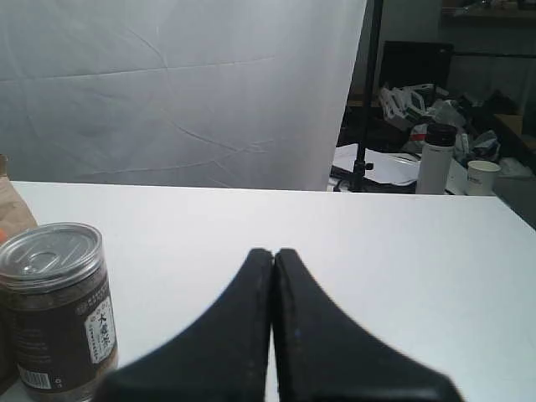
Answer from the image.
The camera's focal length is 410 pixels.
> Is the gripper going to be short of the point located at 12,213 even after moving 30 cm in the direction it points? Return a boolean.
false
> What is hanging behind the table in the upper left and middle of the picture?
A pale grey or white sheet
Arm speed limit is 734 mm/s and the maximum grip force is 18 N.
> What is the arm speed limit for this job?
The arm speed limit is 734 mm/s.
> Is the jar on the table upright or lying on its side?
Upright
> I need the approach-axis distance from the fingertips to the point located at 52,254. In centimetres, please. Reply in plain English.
Only counting the approach direction, the point located at 52,254 is forward of the fingertip plane by 16.2 cm.
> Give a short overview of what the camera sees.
A mostly bare white table fills the lower part of the view, with a dark-filled jar and part of a brown item at the left edge. A pale sheet hangs behind the table, and a cluttered area is visible past it on the right. Dark gripper fingers reach in from the bottom.
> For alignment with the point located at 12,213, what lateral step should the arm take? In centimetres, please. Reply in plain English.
Laterally, the point located at 12,213 lies away from the gripper tips by 20.9 cm left.
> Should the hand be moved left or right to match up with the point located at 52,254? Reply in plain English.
To center on the point located at 52,254, the arm must translate left.
